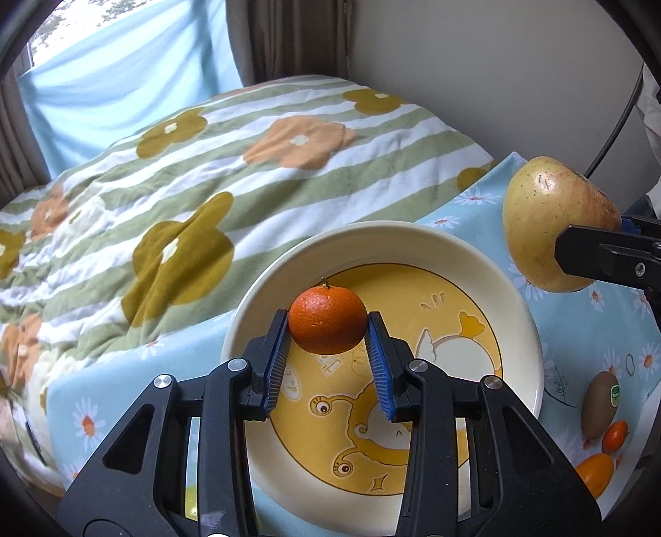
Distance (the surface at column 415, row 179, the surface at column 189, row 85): 1.161 m
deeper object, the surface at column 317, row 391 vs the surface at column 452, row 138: the surface at column 452, row 138
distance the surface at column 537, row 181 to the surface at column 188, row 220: 0.527 m
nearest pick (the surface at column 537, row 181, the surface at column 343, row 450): the surface at column 537, row 181
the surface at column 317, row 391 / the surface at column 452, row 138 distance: 0.699 m
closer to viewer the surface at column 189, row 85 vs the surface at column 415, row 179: the surface at column 415, row 179
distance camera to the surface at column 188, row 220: 0.452 m
